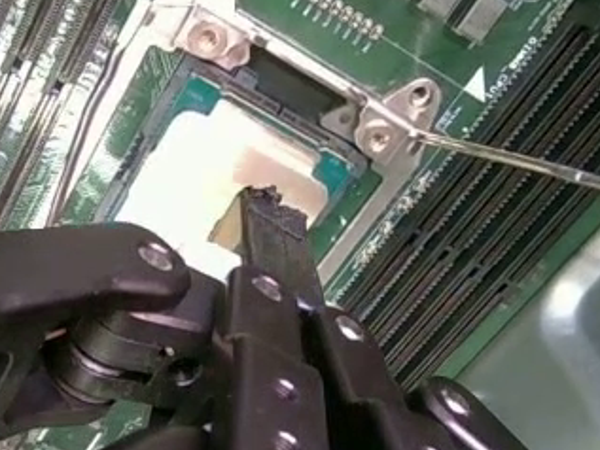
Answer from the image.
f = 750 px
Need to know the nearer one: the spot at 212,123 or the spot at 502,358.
spot at 212,123
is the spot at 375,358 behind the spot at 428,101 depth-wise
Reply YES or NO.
NO.
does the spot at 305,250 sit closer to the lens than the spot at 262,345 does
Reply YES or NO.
NO.
